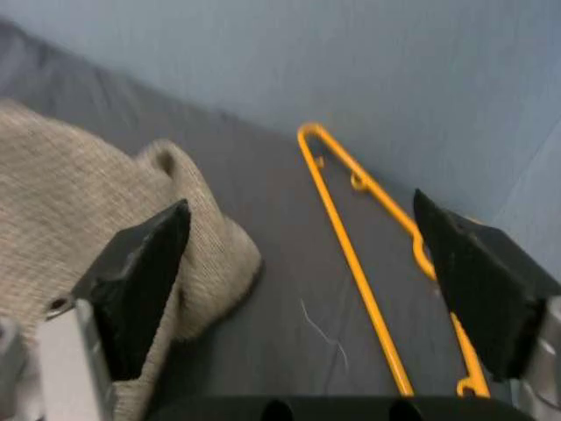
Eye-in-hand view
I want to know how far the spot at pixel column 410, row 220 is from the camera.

That's 374mm.

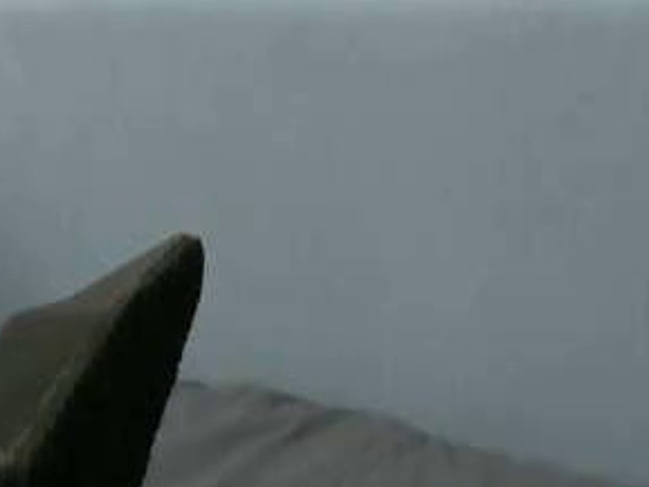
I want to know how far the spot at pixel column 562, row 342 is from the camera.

That's 646mm.

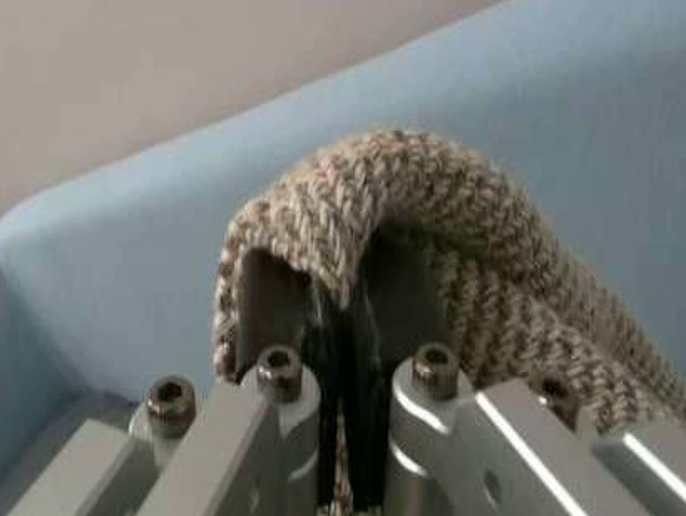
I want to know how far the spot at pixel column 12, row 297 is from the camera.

That's 1144mm.

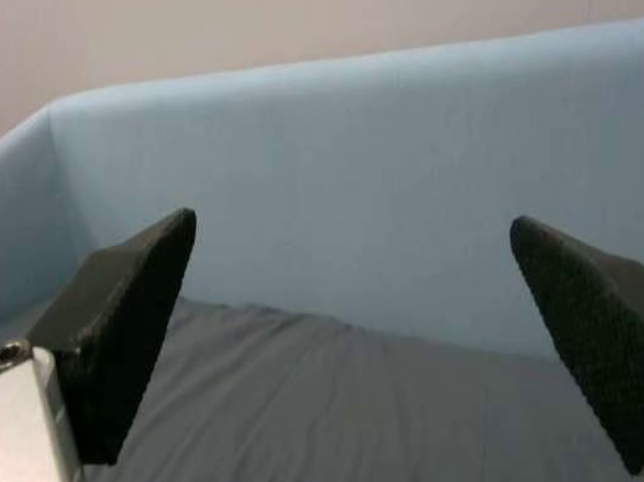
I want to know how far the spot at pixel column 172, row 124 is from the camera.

That's 805mm.

